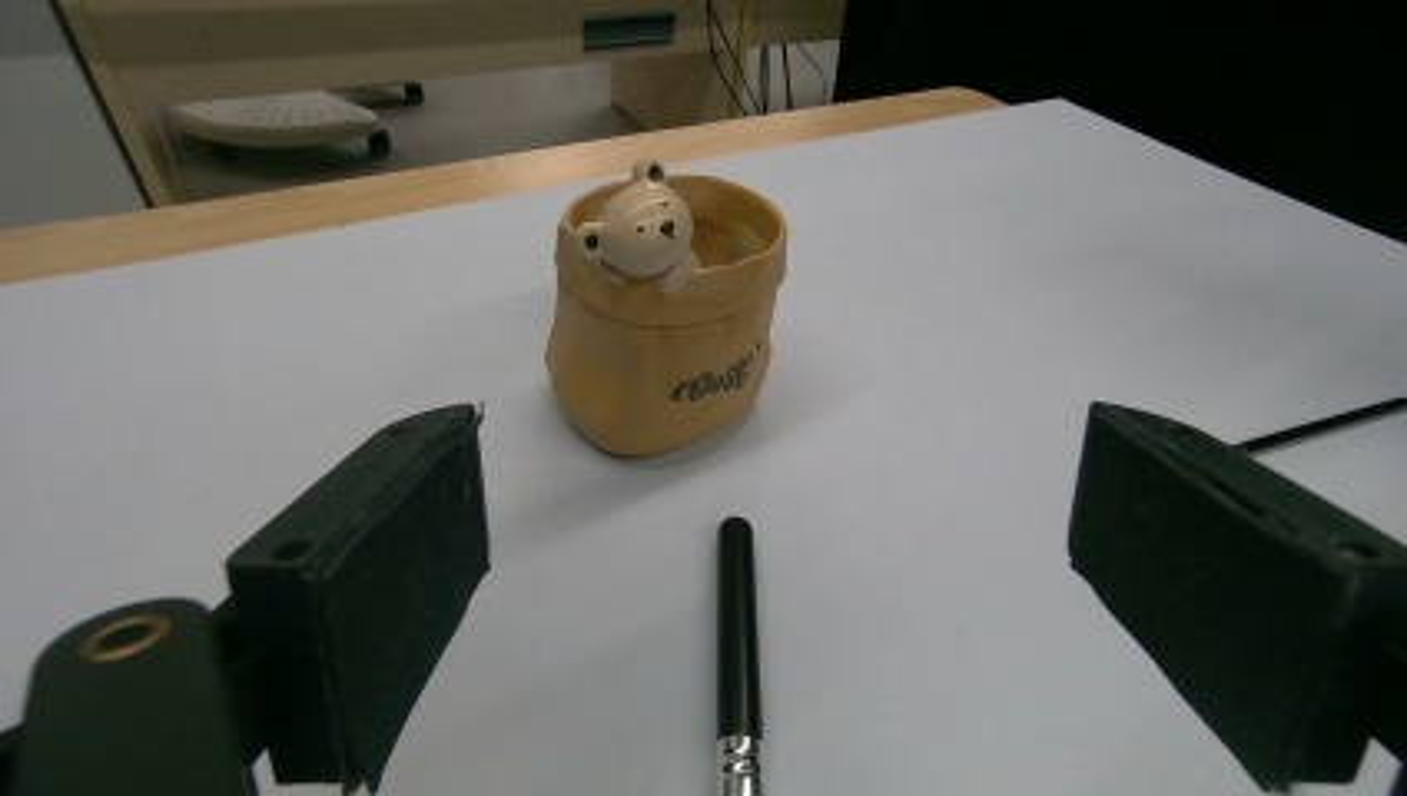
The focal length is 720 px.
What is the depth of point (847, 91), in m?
1.543
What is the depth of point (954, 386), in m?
0.316
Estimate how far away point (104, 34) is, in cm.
105.7
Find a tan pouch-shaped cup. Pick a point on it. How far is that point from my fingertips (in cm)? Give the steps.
Where the fingertips would meet: at (765, 445), depth ≈ 11.4 cm
Tan pouch-shaped cup: at (658, 356), depth ≈ 23.5 cm
Ahead = object depth - fingertip depth = 23.5 - 11.4 = 12.1 cm
Right of the fingertips ≈ -2.5 cm
Down from the fingertips ≈ -2.1 cm
Distance = √(ahead² + right² + down²) = √(12.1² + (-2.5)² + (-2.1)²) = 12.5 cm
